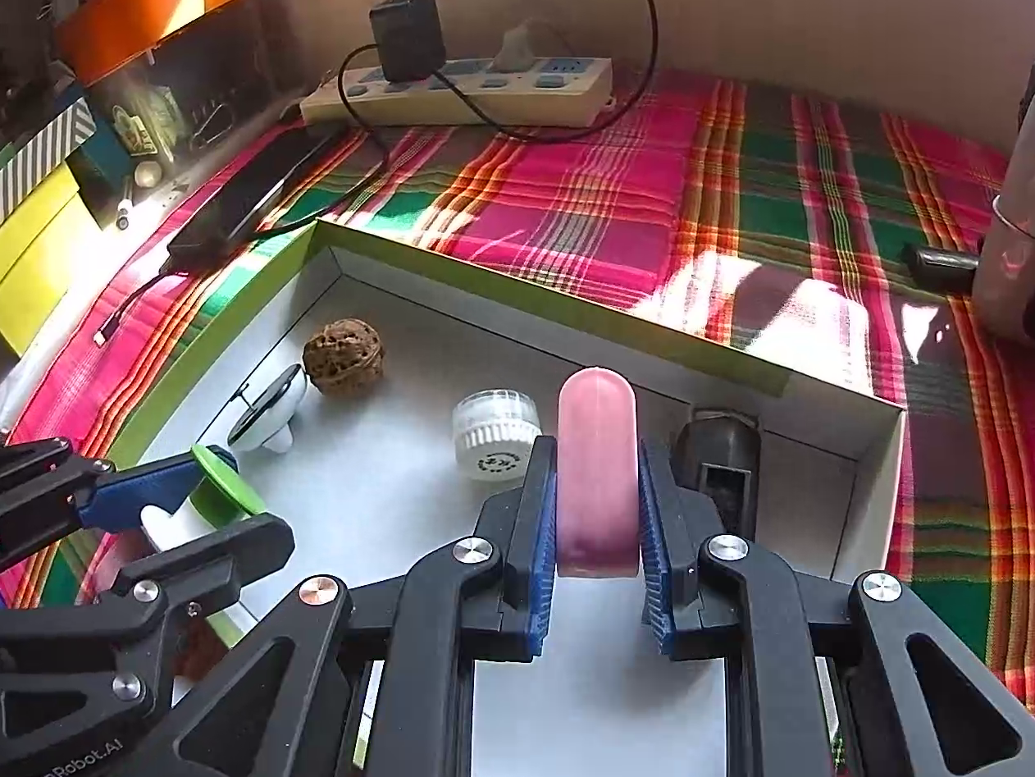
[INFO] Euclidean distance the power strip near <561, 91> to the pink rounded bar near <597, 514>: 0.274 m
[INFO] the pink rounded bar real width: 0.017 m
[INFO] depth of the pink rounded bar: 0.104 m
